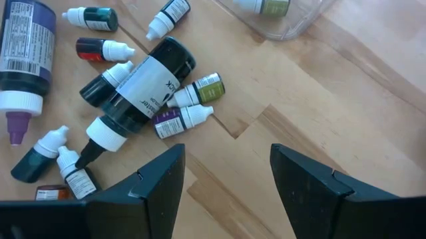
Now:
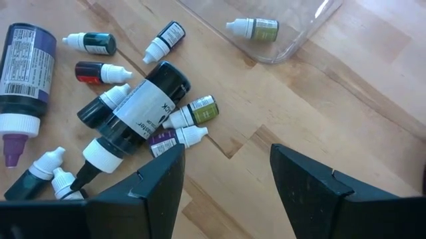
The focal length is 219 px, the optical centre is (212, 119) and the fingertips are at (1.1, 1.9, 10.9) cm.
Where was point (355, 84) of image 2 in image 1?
[369, 63]
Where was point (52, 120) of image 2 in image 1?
[55, 98]
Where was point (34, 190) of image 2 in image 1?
[40, 168]
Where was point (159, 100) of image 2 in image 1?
[163, 78]
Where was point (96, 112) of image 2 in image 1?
[98, 90]
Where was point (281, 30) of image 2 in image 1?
[292, 4]
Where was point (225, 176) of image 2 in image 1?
[230, 157]
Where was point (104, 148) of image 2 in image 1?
[108, 126]
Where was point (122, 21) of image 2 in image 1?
out of view
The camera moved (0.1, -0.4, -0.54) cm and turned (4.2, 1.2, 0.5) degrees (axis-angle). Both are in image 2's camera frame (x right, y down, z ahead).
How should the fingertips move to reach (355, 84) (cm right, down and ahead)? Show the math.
Same point in image 1: (369, 63)
Lens distortion: small
Corrected for the turn = (369, 63) rotated by (-4.2, -1.2, -0.5) degrees = (359, 79)
Parallax in y = 79 - 84 = -5 px, too small to triangulate
Depth ≈ 20.5 cm
Right of the camera ≈ 13.6 cm
Down from the camera ≈ -3.3 cm
From the fingertips = (right, down, depth) - fingertips = (13.6, -3.3, 20.5) - (1.1, 1.9, 10.9) = (12.5, -5.2, 9.6) cm
Between the fingers? no
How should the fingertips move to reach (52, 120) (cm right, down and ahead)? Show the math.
Same point in image 1: (55, 98)
Lens distortion: small
Corrected for the turn = (55, 98) rotated by (-4.2, -1.2, -0.5) degrees = (49, 115)
Parallax in y = 115 - 120 = -5 px, too small to triangulate
Depth ≈ 19.5 cm
Right of the camera ≈ -14.4 cm
Down from the camera ≈ 0.1 cm
From the fingertips = (right, down, depth) - fingertips = (-14.4, 0.1, 19.5) - (1.1, 1.9, 10.9) = (-15.5, -1.8, 8.6) cm
Between the fingers? no
